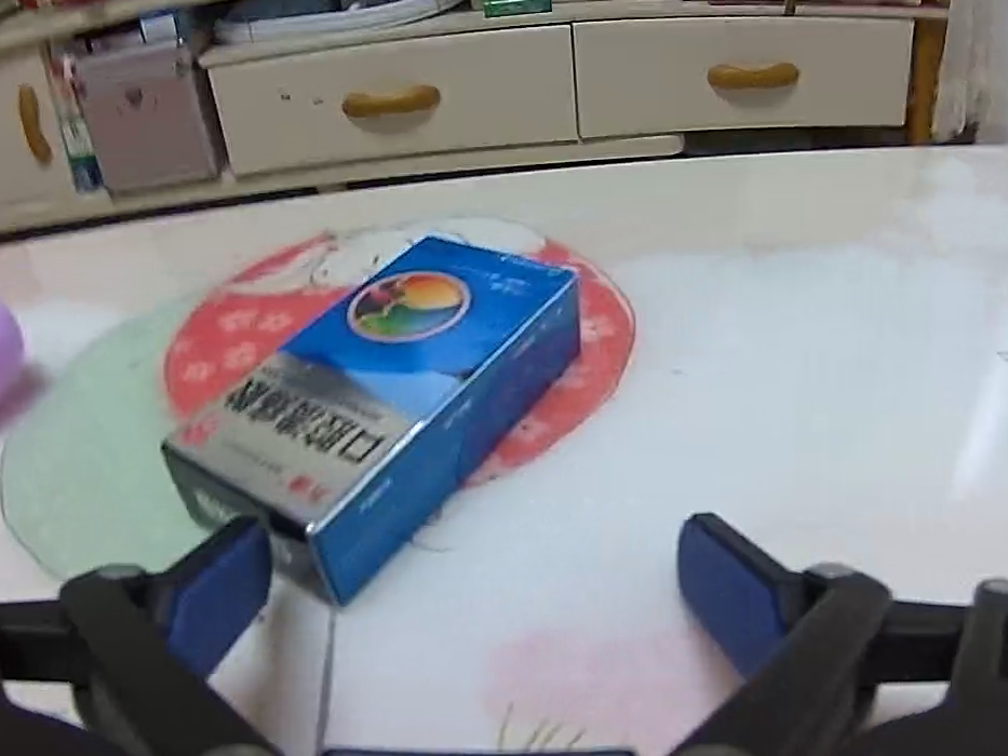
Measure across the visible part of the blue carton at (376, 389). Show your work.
True size ~ 5.0 cm
Endpoints: (310, 324), (468, 479)
Size in pixels = sqrt((468 - 310)**2 + (479 - 324)**2) = 221 px
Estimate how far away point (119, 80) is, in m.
1.083
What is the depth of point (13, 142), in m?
1.172
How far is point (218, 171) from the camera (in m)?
1.180
